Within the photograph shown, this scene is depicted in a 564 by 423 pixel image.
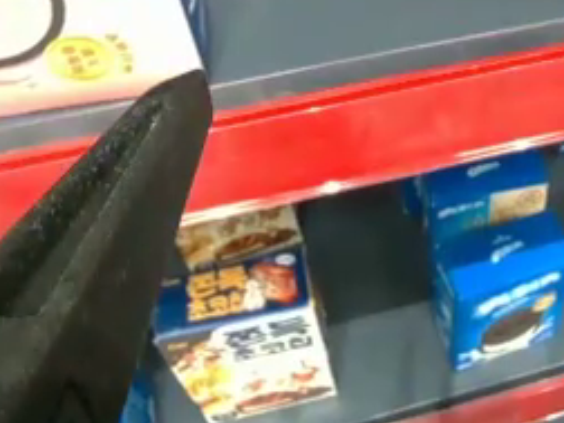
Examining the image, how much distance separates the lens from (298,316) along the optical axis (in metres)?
0.516

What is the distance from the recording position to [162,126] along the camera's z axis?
0.112m

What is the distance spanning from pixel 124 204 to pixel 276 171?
18.8cm

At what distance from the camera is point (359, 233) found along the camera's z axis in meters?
0.700

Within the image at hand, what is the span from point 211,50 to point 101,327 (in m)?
0.193

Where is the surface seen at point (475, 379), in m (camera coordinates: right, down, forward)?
(0.166, 0.143, 0.618)

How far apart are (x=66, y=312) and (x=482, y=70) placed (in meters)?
0.215

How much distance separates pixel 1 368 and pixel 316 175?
21.5cm

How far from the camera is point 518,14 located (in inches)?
10.45

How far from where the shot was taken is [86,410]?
9.2 cm

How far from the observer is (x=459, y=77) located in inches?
10.57

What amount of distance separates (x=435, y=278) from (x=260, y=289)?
0.156 metres

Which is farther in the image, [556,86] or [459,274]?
[459,274]

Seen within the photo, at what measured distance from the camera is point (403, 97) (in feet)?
0.888

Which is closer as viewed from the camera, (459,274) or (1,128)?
(1,128)

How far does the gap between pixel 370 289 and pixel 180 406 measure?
184mm

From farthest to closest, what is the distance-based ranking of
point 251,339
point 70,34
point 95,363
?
point 251,339 > point 70,34 > point 95,363

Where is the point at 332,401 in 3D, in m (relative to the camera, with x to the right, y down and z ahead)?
(0.045, 0.158, 0.631)

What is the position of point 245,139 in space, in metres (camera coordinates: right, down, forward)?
(-0.012, -0.027, 0.276)

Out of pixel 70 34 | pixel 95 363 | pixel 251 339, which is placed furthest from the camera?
pixel 251 339

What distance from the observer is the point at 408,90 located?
0.882ft

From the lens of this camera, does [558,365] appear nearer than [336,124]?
No

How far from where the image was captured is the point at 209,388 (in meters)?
0.583
